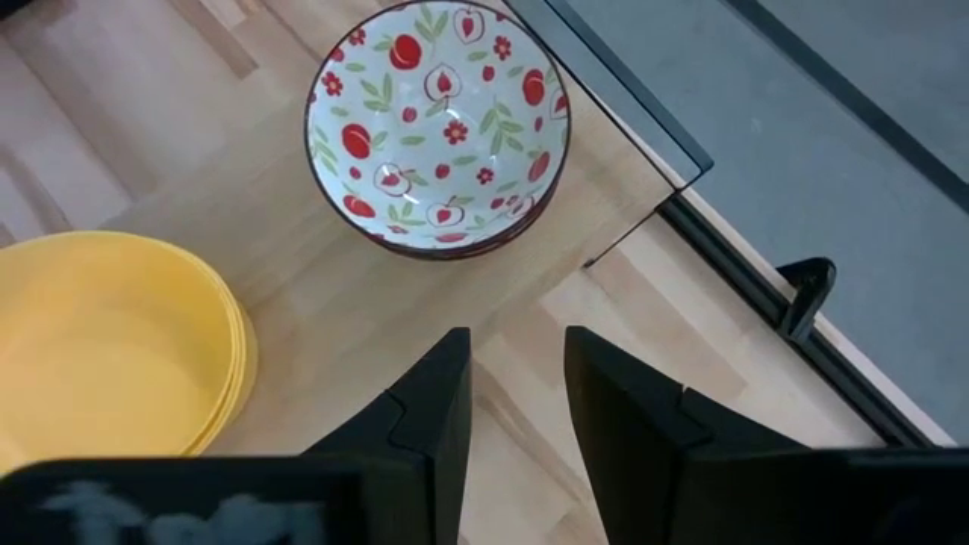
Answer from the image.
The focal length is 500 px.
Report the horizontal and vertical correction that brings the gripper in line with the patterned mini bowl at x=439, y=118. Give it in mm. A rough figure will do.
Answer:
34 mm to the left and 39 mm up.
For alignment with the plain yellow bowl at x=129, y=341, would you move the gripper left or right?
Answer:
Left.
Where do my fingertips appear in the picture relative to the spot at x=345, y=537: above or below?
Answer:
Above.
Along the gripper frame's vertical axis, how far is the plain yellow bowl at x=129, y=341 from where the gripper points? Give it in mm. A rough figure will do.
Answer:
71 mm down.
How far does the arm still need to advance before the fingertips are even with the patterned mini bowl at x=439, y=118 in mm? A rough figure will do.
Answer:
183 mm.
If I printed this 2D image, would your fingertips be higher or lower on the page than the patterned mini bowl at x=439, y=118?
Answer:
Lower.
